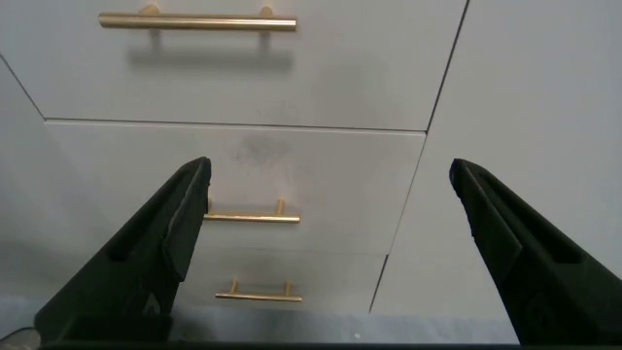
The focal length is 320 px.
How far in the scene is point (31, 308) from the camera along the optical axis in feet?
2.528

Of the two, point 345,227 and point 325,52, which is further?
point 345,227

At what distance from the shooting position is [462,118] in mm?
345

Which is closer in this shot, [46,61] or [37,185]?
[46,61]

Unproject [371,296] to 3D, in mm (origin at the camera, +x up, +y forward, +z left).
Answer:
(-254, 656, -130)

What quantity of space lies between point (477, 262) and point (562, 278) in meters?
0.557

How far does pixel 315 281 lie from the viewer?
60.6 cm

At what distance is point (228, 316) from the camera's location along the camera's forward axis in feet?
2.396

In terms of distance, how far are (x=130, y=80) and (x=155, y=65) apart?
0.106 feet

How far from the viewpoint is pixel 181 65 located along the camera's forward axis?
29.9 centimetres

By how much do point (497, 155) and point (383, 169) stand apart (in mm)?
138

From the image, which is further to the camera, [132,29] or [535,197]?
[535,197]

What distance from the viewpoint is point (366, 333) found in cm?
69.8

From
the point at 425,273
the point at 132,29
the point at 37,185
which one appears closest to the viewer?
the point at 132,29

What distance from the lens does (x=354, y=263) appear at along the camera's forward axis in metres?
0.559

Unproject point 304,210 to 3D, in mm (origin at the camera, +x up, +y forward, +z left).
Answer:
(-52, 452, 6)

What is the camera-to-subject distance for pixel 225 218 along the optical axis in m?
0.440

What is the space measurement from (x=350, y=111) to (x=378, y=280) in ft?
1.292

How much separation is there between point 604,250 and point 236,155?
2.070 ft

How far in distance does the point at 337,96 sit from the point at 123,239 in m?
0.274

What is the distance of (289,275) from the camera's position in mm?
593

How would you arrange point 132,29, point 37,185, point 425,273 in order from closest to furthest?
1. point 132,29
2. point 37,185
3. point 425,273

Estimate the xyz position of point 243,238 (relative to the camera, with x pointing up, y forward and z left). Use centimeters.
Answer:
(-10.3, 50.4, 10.4)
